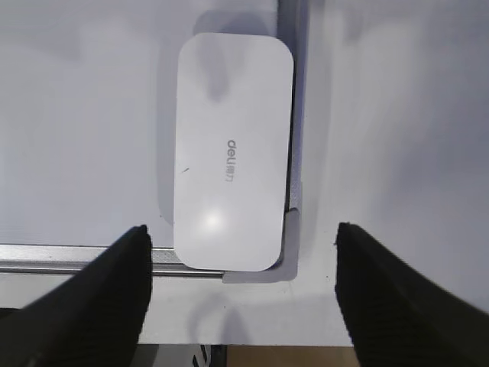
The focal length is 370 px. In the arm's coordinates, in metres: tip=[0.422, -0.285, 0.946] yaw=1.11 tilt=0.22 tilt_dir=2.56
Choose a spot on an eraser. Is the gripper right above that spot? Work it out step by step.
Eraser: pixel (232, 150)
Where the gripper would land: (235, 185)
Error right in the image ≈ -0.001 m
Error up in the image ≈ 0.018 m
Image right, in the arm's axes = (cos(yaw), sin(yaw)) = (cos(1.11), sin(1.11)) = (0.445, 0.896)
Image up, in the arm's axes = (-sin(yaw), cos(yaw)) = (-0.896, 0.445)
Move = error right · image right + error up · image up = -0.001 · (0.445, 0.896) + 0.018 · (-0.896, 0.445) = (-0.017, 0.007) m
Target = tip + move = (0.422, -0.285) + (-0.017, 0.007) = (0.405, -0.278) m
Length of the move = √((-0.017)² + 0.007²) = 0.018 m
Lined up (within 0.02 m)? 0.018 < 0.02, so yes
